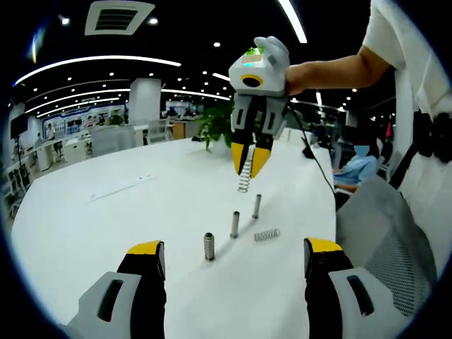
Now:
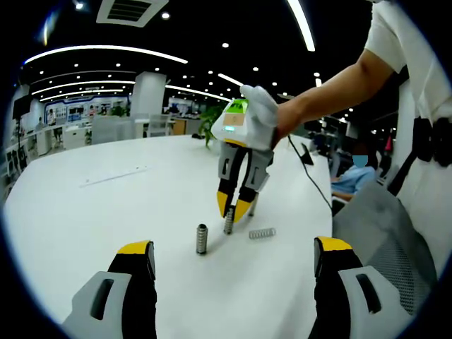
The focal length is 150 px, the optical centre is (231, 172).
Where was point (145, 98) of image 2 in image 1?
[142, 104]
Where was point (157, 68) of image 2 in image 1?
[151, 74]
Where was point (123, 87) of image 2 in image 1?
[119, 96]
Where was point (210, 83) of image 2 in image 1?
[206, 83]
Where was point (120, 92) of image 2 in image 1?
[116, 101]
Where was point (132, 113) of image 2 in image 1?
[130, 120]
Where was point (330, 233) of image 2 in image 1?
[334, 229]
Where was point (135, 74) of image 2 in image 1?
[129, 81]
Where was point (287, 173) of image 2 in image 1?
[288, 170]
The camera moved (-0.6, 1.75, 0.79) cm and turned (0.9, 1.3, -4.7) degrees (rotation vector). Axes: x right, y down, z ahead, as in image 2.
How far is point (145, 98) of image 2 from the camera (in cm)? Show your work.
Same point in image 1: (142, 104)
Lens distortion: too large to triangulate
Depth ≈ 422.1 cm
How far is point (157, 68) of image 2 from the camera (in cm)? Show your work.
Same point in image 1: (151, 74)
Lens distortion: too large to triangulate
Depth ≈ 400.1 cm
